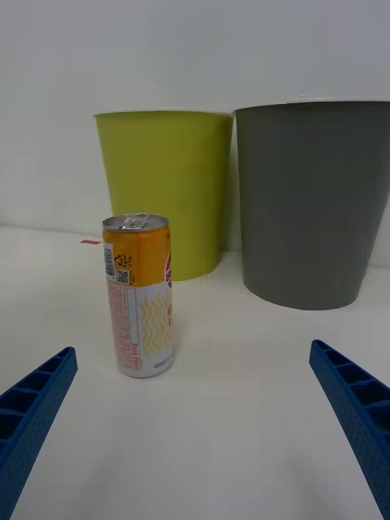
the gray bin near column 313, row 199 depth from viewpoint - 33.8 cm.
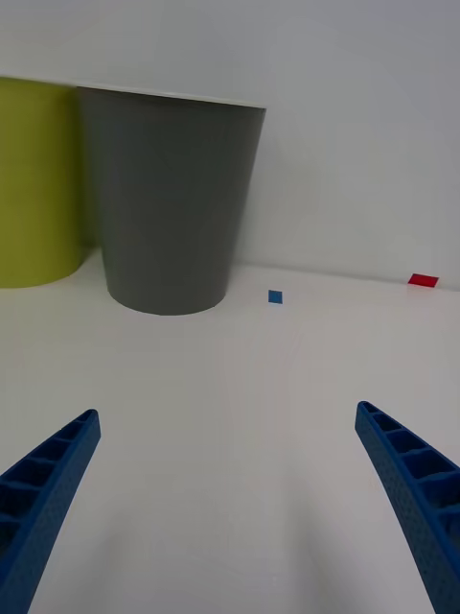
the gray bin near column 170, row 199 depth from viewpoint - 37.3 cm.
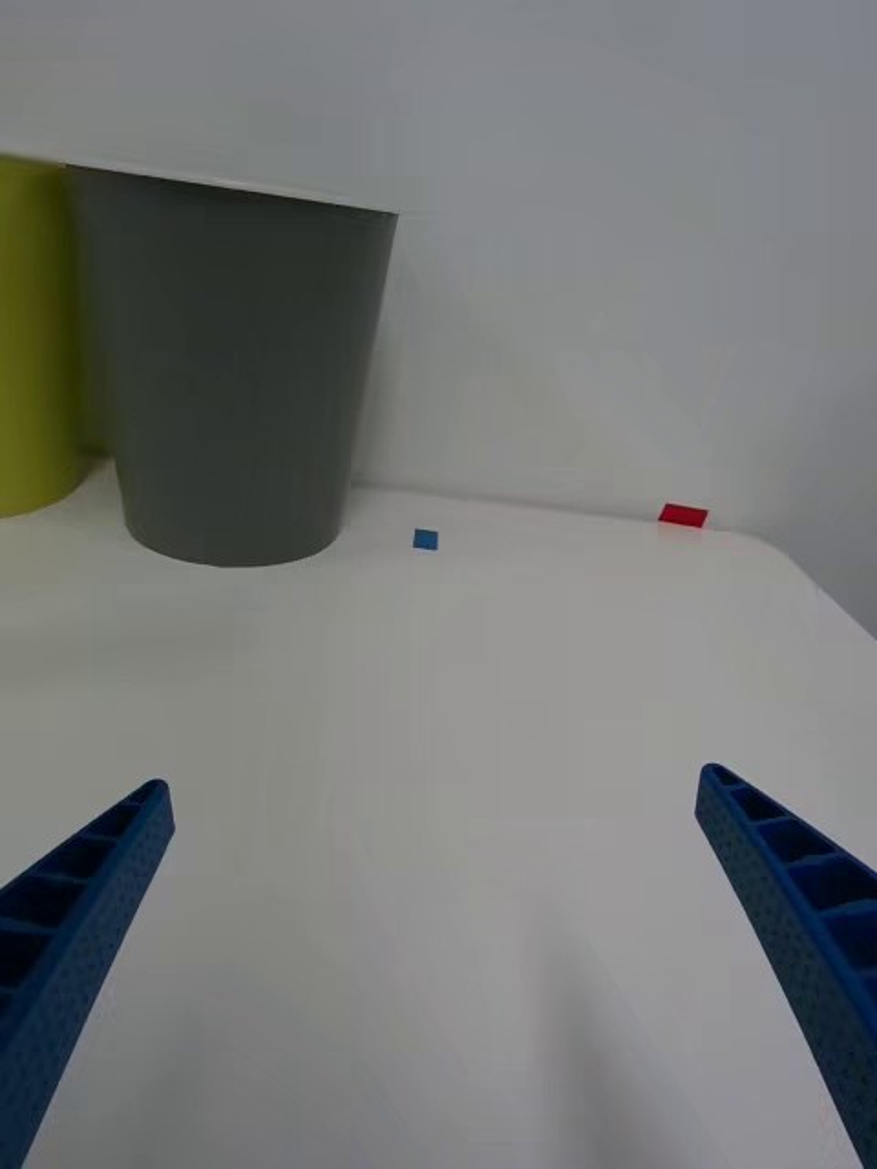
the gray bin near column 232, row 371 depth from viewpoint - 42.1 cm.
